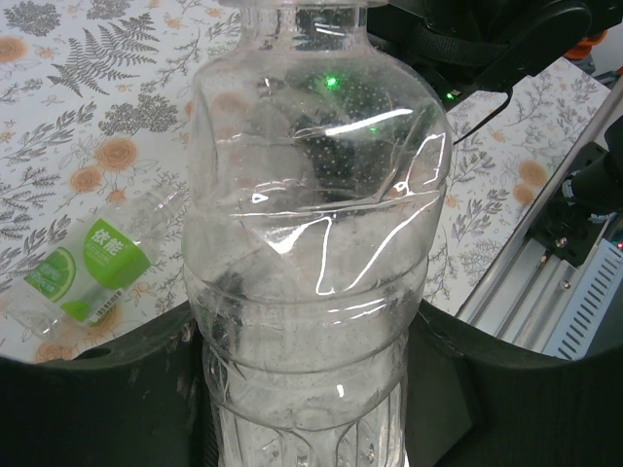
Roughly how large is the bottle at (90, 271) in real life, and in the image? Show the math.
Physical size ≈ 18.1 cm
Endpoints: (28, 328), (178, 191)
Size in the image = √((178 - 28)² + (328 - 191)²) = 203 px
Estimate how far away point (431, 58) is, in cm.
21.9
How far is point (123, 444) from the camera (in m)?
0.06
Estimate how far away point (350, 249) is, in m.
0.07
